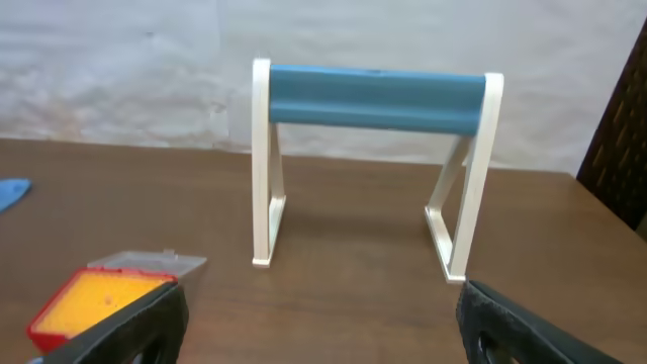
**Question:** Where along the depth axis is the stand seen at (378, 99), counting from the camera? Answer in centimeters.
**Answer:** 41 cm

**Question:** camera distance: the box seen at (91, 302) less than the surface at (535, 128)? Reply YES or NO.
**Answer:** YES

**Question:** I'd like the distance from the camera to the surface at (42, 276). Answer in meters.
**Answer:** 0.46 m

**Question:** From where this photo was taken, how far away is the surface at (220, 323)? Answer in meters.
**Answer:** 0.42 m

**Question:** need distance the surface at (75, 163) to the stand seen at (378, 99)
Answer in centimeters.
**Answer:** 68 cm

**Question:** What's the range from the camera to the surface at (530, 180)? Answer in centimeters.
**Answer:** 74 cm

